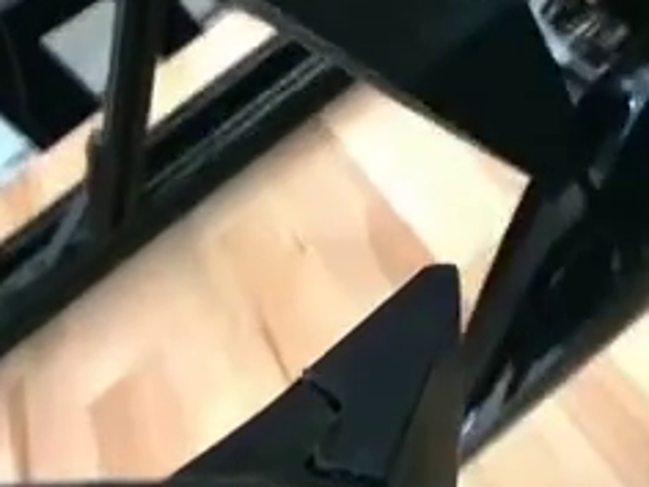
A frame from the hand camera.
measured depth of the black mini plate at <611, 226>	0.154 metres
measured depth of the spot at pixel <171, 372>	0.454 metres
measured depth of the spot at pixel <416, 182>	0.439 metres
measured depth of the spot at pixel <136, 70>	0.482 metres
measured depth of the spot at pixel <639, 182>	0.153 metres
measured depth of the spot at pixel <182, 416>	0.431 metres
